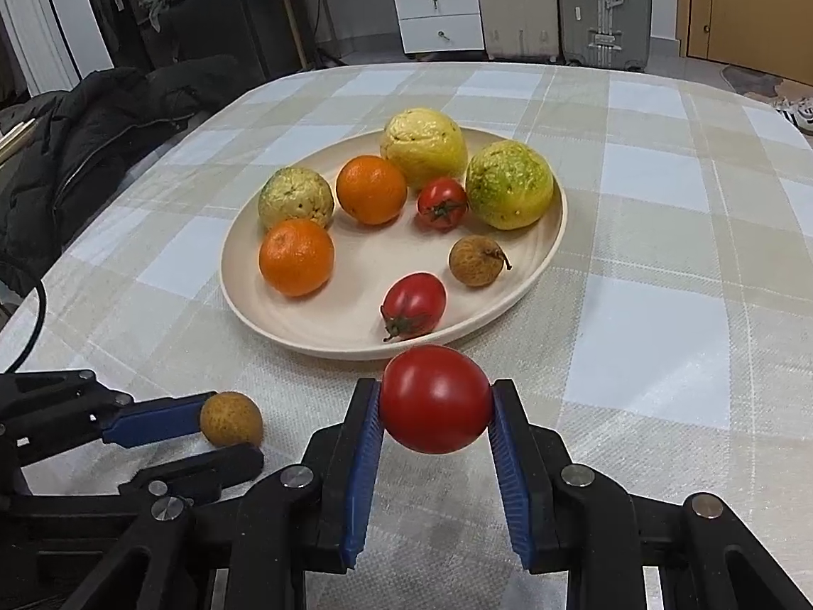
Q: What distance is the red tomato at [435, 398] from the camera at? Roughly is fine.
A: about 0.11 m
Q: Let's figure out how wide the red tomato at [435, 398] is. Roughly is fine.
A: about 0.03 m
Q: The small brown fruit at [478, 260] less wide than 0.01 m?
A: no
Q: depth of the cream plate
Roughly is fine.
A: about 0.21 m
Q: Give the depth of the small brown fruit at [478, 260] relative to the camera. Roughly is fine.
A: about 0.20 m
